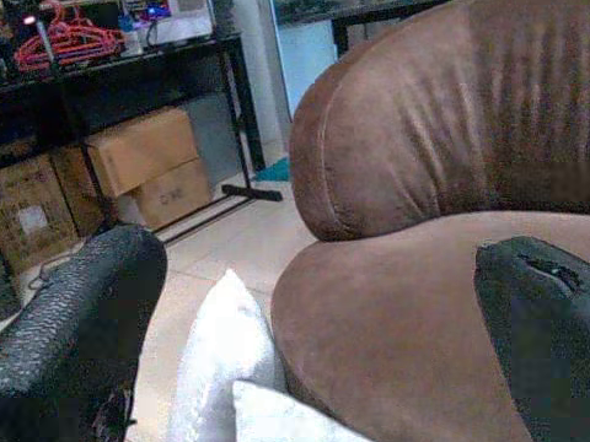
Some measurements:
Of the spot at (70, 354) and the spot at (436, 160), the one sitting further away is the spot at (436, 160).
The distance between the camera and the spot at (268, 319) comes out to 1.31 m.
From the camera's viewpoint, the closer of the spot at (459, 108) and the spot at (363, 405) is the spot at (363, 405).
The spot at (299, 134) lies at roughly 0.81 m from the camera.
